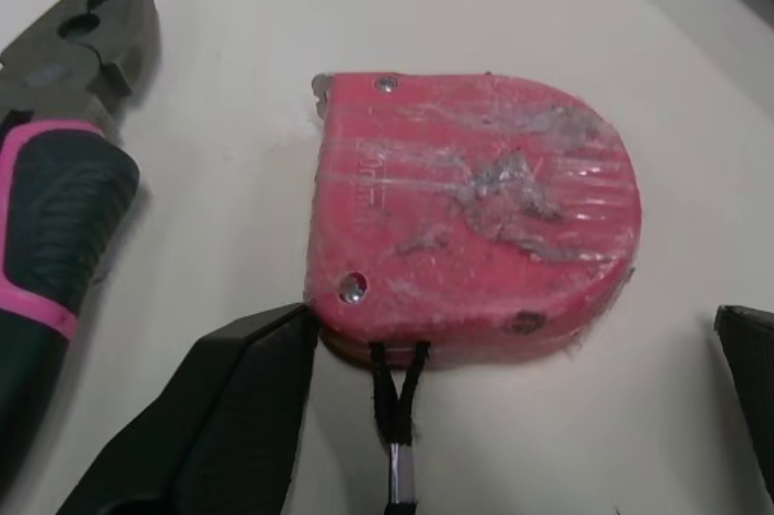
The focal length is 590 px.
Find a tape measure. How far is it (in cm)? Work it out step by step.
Position in the image: (479, 210)
Endpoints: (312, 216), (640, 221)
Apparent size = √((640 - 312)² + (221 - 216)²) = 328 px
True size ≈ 5.4 cm
Distance = focal length × true size / apparent size = 590 × 5.4 / 328 = 9.7 cm
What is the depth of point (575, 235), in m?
0.096
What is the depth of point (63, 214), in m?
0.094
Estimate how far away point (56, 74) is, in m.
0.113
